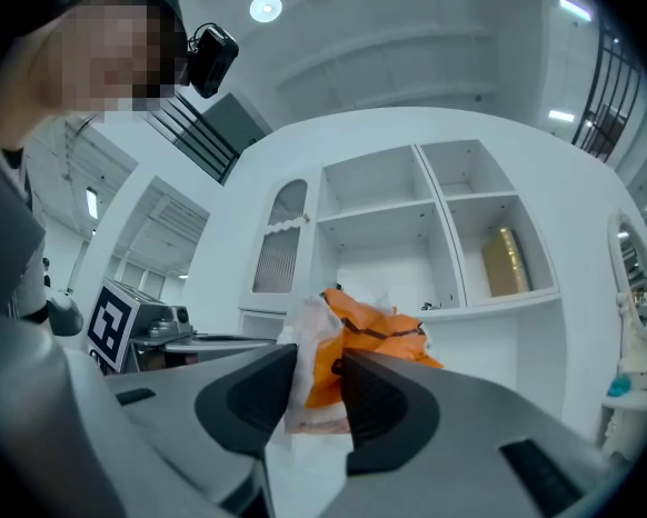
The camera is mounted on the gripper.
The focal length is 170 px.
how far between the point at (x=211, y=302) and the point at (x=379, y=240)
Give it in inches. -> 44.8 in.
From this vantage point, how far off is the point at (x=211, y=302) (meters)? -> 1.027 m.
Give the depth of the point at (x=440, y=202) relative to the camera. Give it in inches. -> 16.2 in.
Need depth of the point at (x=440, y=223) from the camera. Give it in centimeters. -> 39.7 cm.
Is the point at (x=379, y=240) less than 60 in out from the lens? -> Yep.
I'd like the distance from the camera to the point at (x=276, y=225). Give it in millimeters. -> 635 mm.
